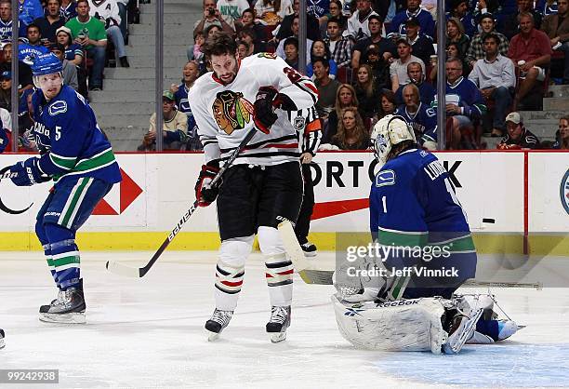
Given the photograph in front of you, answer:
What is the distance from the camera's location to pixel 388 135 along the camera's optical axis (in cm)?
888

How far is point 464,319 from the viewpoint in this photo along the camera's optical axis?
859 cm

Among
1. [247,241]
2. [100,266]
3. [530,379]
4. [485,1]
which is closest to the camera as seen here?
[530,379]

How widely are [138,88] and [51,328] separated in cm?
846

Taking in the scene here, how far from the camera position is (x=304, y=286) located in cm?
1352

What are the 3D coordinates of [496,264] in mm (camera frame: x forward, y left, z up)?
(14023, -1244, -411)

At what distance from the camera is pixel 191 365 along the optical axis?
839 cm

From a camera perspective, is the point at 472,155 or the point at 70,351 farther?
the point at 472,155

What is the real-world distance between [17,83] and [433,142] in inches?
128

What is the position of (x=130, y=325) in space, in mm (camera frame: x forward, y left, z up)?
(10609, 682, -579)

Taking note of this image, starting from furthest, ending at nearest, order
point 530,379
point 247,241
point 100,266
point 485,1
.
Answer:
1. point 485,1
2. point 100,266
3. point 247,241
4. point 530,379

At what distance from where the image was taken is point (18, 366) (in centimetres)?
837

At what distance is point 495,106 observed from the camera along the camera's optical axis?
1839 cm

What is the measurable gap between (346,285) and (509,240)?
7.86m

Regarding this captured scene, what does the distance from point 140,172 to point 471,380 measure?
10446 millimetres

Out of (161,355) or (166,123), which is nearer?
(161,355)

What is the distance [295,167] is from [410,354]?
1377mm

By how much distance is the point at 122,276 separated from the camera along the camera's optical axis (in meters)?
14.6

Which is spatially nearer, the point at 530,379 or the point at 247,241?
the point at 530,379

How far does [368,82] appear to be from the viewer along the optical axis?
18906 millimetres

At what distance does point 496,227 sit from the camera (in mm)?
17391

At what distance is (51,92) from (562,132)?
7.54m

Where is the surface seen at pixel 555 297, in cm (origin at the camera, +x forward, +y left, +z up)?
(1245, -141, -53)
